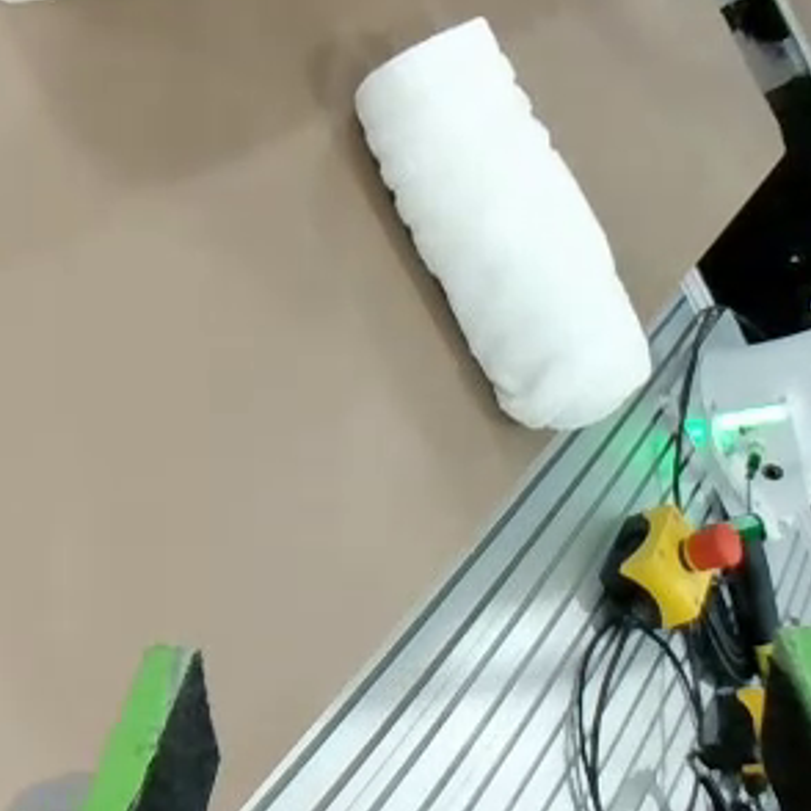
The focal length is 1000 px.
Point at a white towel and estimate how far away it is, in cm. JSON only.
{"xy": [500, 222], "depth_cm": 48.2}
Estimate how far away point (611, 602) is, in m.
0.812
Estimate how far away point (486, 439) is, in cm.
52.0
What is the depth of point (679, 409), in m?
1.008
